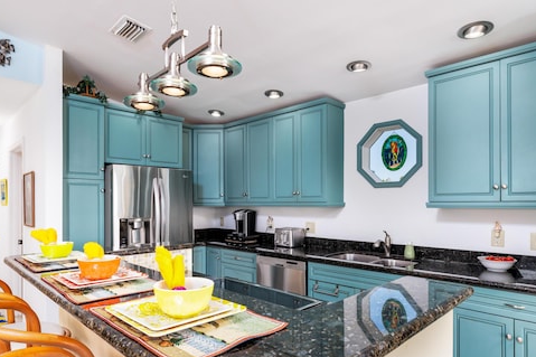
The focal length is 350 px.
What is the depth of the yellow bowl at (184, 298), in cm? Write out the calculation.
Edges: (153, 293), (213, 293)
Physical span ≈ 15.3 cm
Span in the image = 213 − 153 = 60 px
Distance from the camera = focal length × physical span ÷ span in the image = 350 × 15.3 ÷ 60 = 89.2 cm
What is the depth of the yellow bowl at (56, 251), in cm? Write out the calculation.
Edges: (40, 251), (73, 247)
Physical span ≈ 17.6 cm
Span in the image = √((73 − 40)² + (251 − 247)²) = 33 px
Distance from the camera = focal length × physical span ÷ span in the image = 350 × 17.6 ÷ 33 = 186.7 cm
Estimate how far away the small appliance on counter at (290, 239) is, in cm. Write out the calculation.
Edges: (274, 236), (305, 236)
Physical span ≈ 34.1 cm
Span in the image = 305 − 274 = 31 px
Distance from the camera = focal length × physical span ÷ span in the image = 350 × 34.1 ÷ 31 = 385.0 cm
